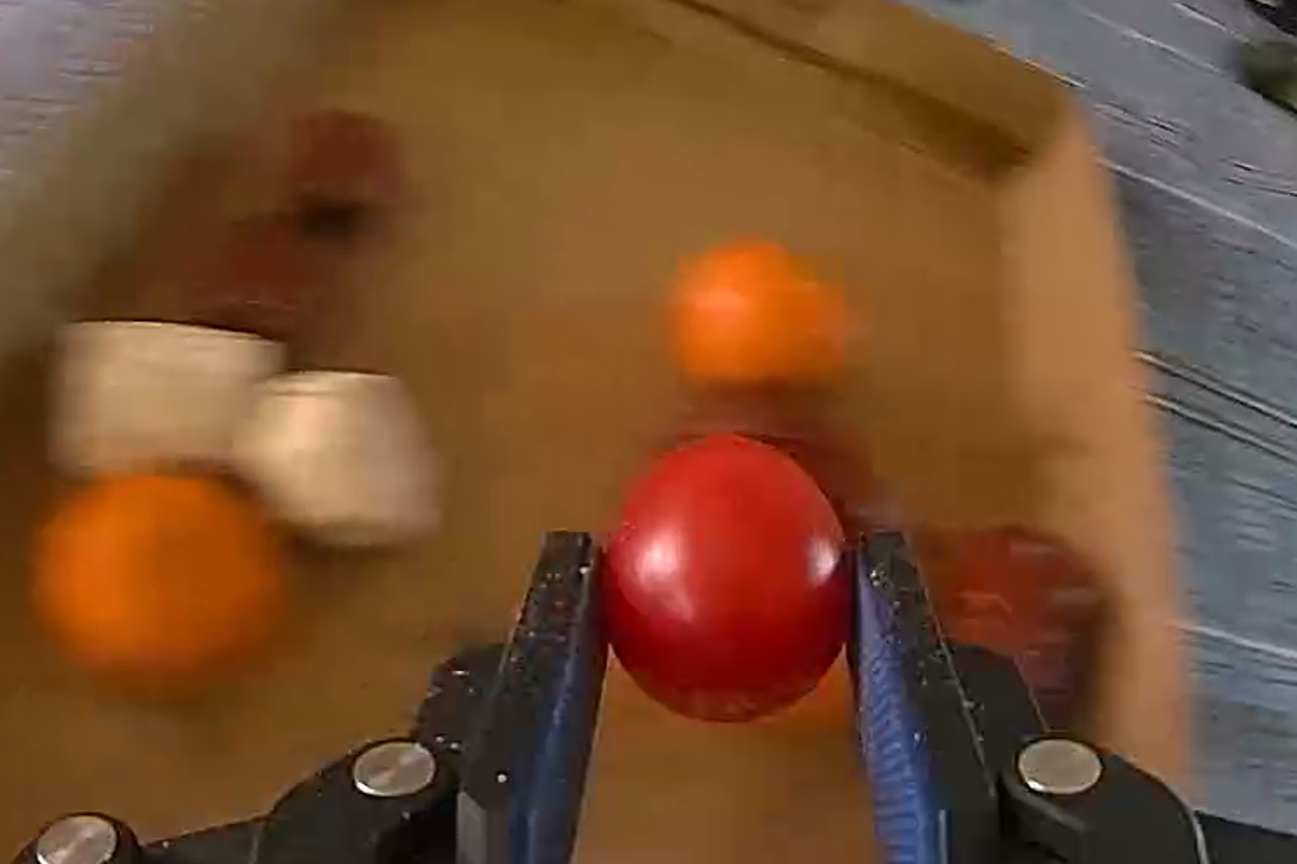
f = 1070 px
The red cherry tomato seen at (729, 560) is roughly 2.7 cm across.
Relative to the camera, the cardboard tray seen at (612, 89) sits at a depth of 27.5 cm.
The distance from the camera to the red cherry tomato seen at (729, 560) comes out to 11.1 cm.
